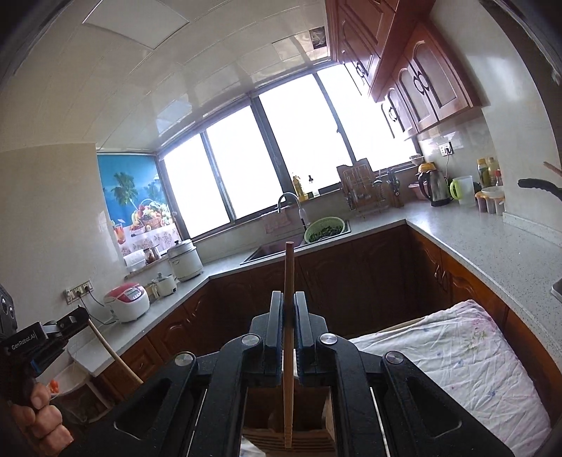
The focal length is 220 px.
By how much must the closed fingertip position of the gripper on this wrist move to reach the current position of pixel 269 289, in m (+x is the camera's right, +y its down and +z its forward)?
(-0.114, 0.300, 1.351)

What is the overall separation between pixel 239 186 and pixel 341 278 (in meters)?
1.417

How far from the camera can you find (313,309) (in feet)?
4.775

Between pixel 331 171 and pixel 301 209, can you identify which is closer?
pixel 301 209

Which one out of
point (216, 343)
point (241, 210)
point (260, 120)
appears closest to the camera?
point (216, 343)

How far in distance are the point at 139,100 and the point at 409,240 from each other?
7.133 ft

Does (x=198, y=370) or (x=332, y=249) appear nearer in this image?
(x=198, y=370)

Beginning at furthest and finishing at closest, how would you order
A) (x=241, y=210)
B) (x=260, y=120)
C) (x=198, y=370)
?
(x=241, y=210), (x=260, y=120), (x=198, y=370)

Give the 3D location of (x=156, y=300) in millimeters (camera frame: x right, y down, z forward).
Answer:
(-938, 431, 1332)

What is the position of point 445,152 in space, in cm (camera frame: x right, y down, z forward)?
(117.9, -65.1, 116.7)

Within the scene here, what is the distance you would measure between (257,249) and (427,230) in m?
1.380

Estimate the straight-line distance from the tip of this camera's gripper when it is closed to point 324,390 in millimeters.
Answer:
203

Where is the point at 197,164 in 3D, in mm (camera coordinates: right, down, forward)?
(-980, -858, 2179)

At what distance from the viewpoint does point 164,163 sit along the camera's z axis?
224.1 centimetres

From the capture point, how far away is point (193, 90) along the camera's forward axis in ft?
4.573

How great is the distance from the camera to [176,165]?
2242 millimetres

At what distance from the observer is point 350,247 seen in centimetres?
126.9

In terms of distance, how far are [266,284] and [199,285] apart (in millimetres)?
489

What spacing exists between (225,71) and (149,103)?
0.681m

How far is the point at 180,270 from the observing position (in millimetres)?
1643

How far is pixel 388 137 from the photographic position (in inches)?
63.09

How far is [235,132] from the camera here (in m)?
2.008

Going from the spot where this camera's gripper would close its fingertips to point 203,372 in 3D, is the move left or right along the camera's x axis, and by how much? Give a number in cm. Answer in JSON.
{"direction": "left", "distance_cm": 3.1}

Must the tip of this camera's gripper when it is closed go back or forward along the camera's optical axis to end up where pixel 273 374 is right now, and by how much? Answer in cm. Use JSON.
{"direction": "back", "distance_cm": 6.1}

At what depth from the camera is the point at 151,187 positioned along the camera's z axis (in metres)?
2.043

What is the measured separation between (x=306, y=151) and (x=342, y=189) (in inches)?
23.70

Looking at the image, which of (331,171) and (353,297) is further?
(331,171)
